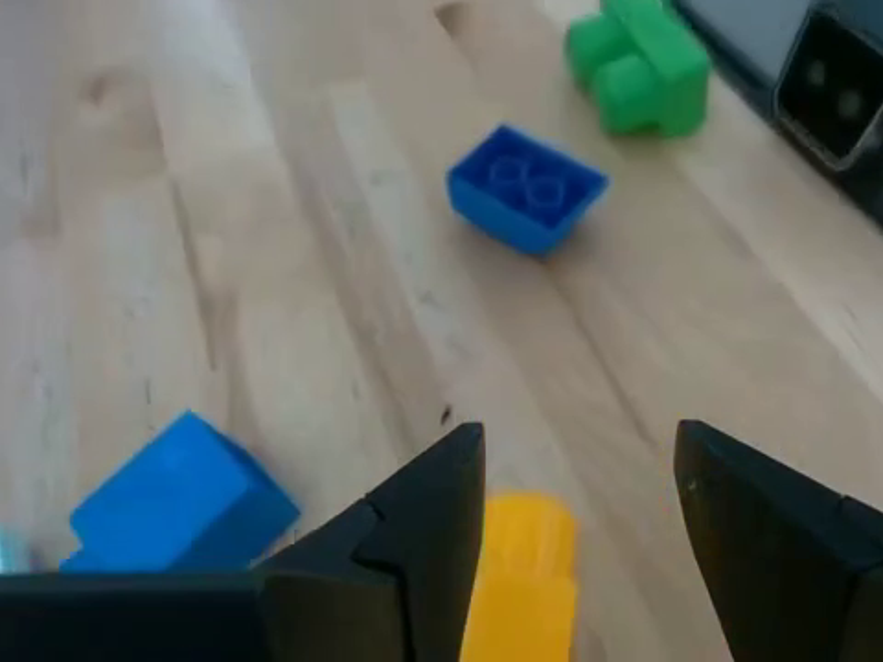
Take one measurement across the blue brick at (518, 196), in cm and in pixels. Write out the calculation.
Actual span ≈ 3.7 cm
Opposite edges: (497, 240), (544, 145)
Span in pixels = √((544 - 497)² + (240 - 145)²) = 106 px
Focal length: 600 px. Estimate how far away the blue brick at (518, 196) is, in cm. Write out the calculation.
Distance from the camera = focal length · actual span / span in pixels = 600 · 3.7 / 106 = 20.9 cm
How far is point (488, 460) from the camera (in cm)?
17.8
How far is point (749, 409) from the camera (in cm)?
18.0
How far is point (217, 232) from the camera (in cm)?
23.3
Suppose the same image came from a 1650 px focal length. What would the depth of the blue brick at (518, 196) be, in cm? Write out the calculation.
Distance from the camera = focal length · actual span / span in pixels = 1650 · 3.7 / 106 = 57.6 cm
